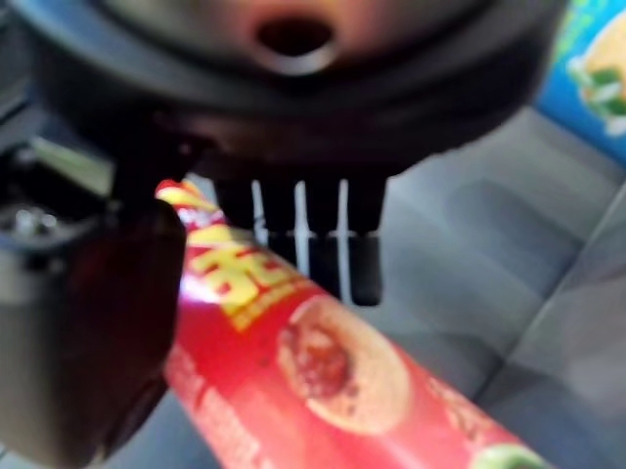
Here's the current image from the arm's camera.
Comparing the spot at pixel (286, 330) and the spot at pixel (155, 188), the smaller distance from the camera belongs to the spot at pixel (155, 188).
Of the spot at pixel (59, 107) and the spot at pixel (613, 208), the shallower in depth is the spot at pixel (59, 107).
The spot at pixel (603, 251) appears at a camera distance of 19.6 cm.
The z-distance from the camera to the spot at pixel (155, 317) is 6.9 cm.
